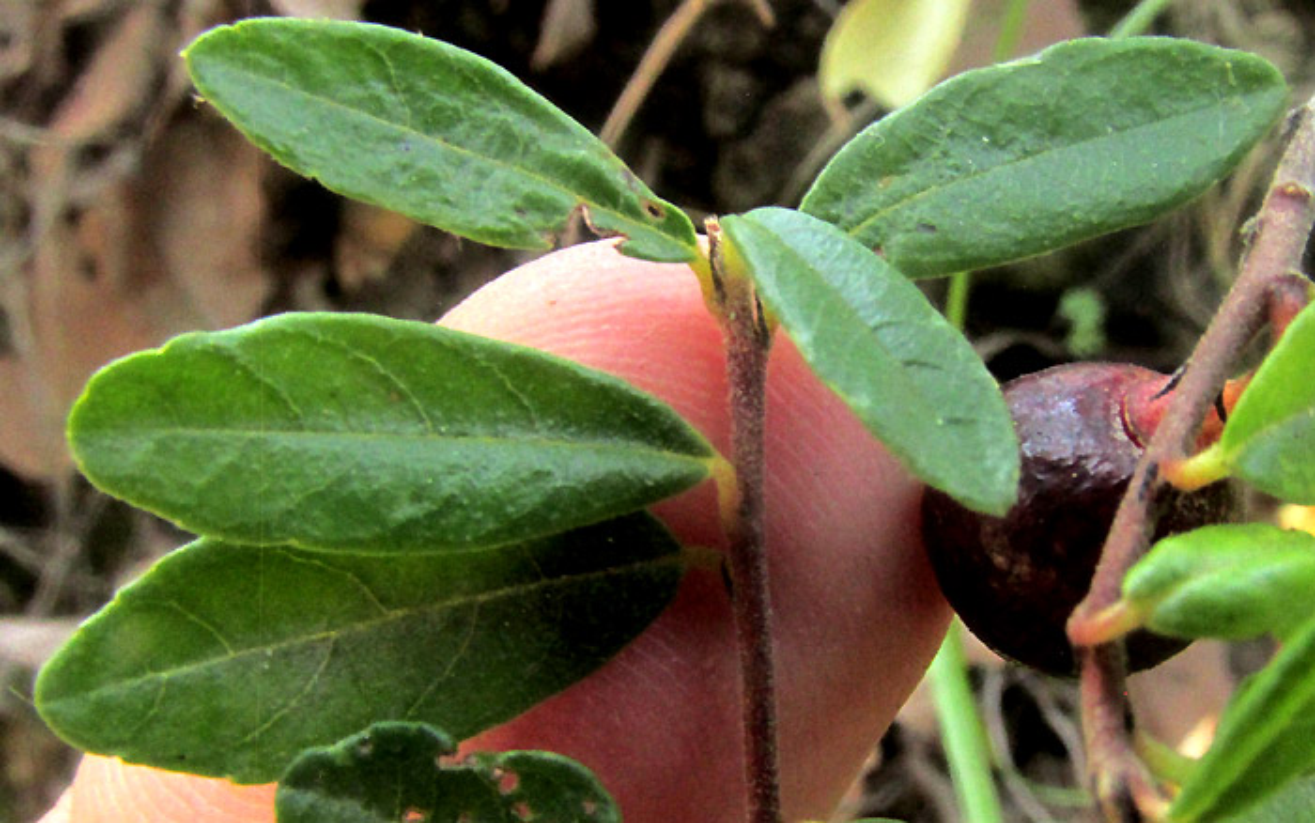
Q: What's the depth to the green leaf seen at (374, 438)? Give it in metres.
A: Depth: 0.072 metres.
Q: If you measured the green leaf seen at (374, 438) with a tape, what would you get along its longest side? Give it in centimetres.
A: My estimate is 2.5 centimetres.
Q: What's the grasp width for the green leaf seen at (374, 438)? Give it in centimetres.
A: That'd be about 0.9 centimetres.
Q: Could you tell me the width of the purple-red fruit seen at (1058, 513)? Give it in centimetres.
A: About 1.3 centimetres, judging by the image.
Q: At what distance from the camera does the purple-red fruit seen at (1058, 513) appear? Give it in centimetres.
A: Approximately 8.1 centimetres.
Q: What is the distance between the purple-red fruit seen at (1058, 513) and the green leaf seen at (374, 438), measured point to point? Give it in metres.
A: 0.030 metres
